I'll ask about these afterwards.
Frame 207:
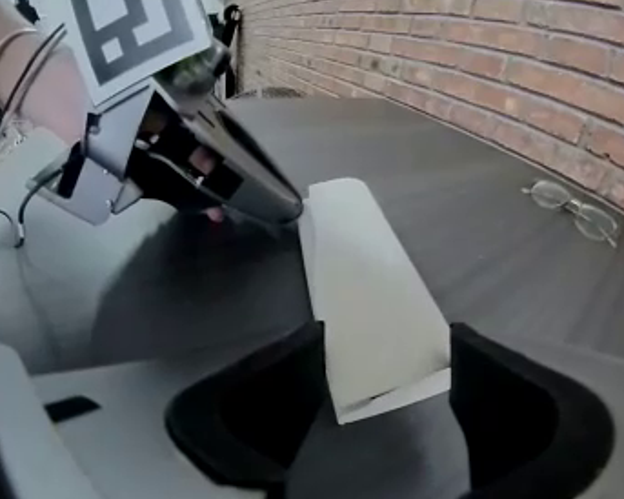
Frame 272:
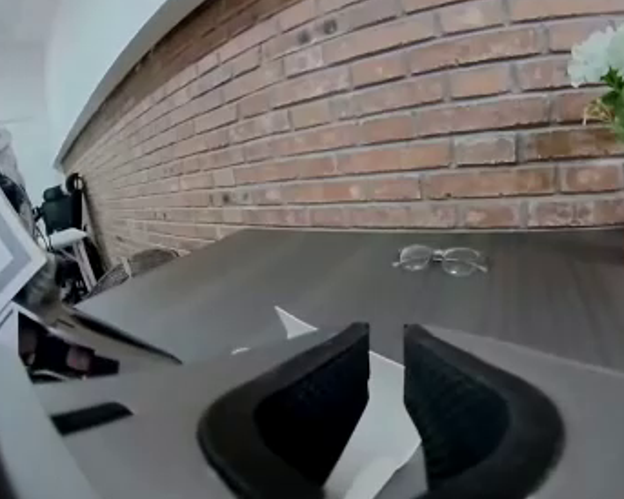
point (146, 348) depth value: 20.7 cm
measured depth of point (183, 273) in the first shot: 18.4 cm
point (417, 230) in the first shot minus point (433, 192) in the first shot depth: -5.1 cm
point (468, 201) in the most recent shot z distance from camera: 42.0 cm
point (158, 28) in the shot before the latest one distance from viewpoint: 9.9 cm
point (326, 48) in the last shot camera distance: 47.0 cm
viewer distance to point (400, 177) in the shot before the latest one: 29.8 cm
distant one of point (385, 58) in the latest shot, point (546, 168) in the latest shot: Point (385, 58) in the latest shot
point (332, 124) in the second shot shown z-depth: 53.1 cm
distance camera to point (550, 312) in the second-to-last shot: 14.9 cm
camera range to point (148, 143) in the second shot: 109.2 cm
